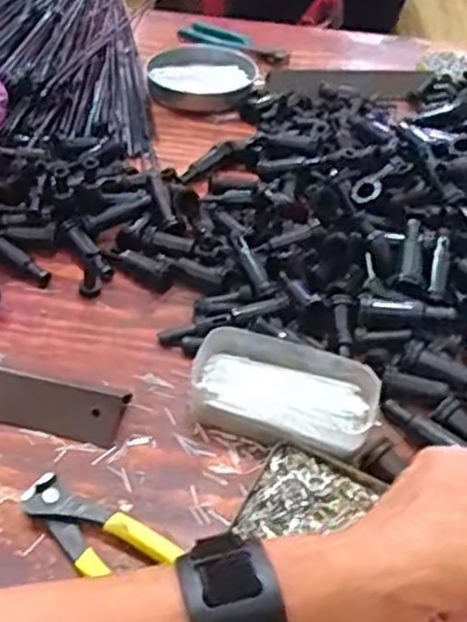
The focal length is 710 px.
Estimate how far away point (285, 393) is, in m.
0.47
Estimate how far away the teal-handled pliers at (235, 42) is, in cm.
98.2
